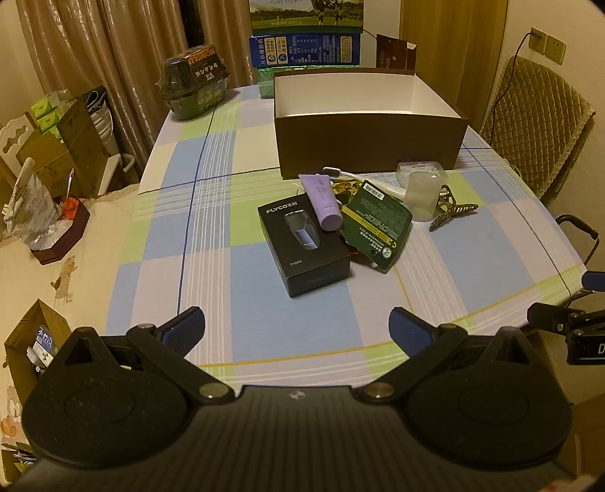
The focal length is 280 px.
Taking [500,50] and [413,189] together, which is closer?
[413,189]

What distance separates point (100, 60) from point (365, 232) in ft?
5.74

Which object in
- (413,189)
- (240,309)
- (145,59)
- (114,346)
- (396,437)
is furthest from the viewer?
(145,59)

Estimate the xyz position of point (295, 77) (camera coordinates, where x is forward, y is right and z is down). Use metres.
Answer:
(0.566, -0.003, -0.372)

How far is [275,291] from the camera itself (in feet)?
1.16

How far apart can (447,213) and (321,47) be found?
0.52m

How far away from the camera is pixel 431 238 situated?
1.280 ft

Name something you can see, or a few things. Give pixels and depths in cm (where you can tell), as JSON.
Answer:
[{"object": "green packet", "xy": [378, 225], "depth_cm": 36.6}, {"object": "purple tube", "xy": [323, 200], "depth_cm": 34.9}, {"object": "clear cup", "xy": [421, 196]}, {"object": "dark wrapped bowl pack", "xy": [194, 77], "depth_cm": 58.9}, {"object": "black shaver box", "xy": [304, 248], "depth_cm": 33.7}, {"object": "toothbrush", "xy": [355, 176]}]

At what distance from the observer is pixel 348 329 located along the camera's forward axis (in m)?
0.32

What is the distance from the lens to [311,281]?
0.33 metres

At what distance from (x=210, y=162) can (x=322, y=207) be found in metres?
0.32

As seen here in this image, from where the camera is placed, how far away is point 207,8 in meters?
1.07

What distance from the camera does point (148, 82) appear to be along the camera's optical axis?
1.34 m

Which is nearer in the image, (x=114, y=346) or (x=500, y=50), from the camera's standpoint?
(x=114, y=346)

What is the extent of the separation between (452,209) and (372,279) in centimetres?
18.2

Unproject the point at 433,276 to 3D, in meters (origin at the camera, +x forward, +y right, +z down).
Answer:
(0.349, 0.184, 0.049)

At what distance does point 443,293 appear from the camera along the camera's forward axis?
0.33 m

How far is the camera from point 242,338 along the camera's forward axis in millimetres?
314
